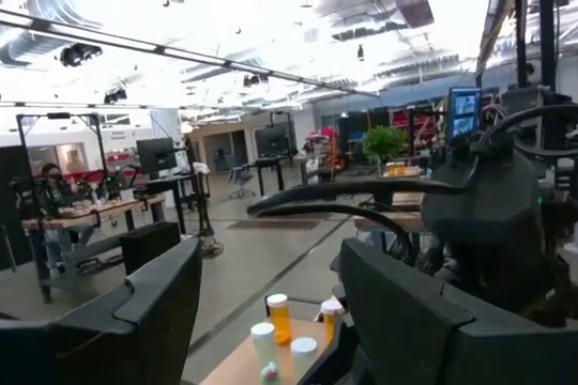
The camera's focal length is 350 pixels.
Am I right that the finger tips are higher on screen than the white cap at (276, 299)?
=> Yes.
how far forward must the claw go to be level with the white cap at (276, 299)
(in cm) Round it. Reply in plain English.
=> 28 centimeters more.
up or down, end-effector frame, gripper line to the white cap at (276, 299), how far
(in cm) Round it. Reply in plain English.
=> 23 centimeters down in the wrist view.
